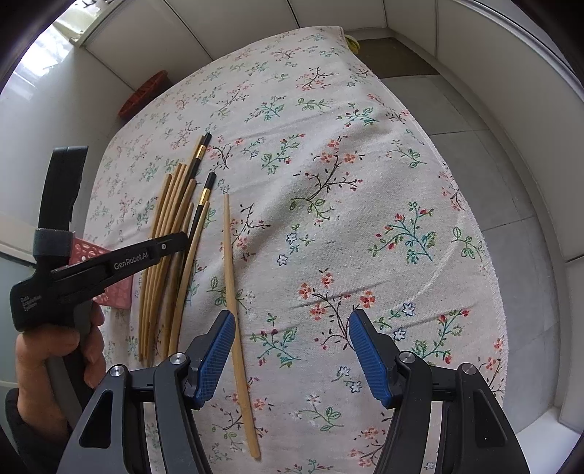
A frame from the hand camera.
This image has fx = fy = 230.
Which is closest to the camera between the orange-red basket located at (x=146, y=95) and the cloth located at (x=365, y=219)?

The cloth.

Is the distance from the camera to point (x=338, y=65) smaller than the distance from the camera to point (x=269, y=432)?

No.

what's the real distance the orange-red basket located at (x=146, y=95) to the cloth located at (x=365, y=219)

About 87 cm.

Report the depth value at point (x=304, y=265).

About 17 cm.

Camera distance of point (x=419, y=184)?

About 15 cm.

